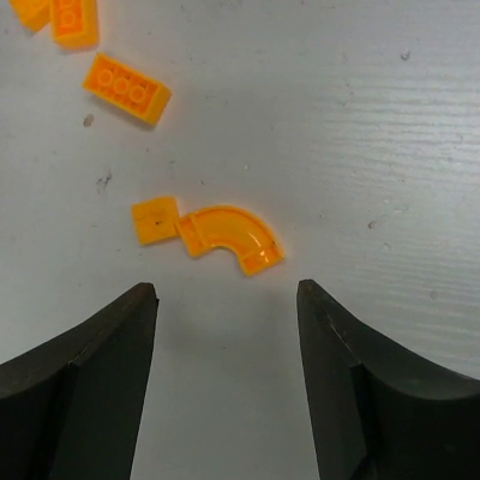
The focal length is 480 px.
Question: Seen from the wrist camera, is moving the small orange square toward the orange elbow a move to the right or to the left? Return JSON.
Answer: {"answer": "right"}

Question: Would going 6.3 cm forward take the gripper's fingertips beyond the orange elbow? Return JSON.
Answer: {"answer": true}

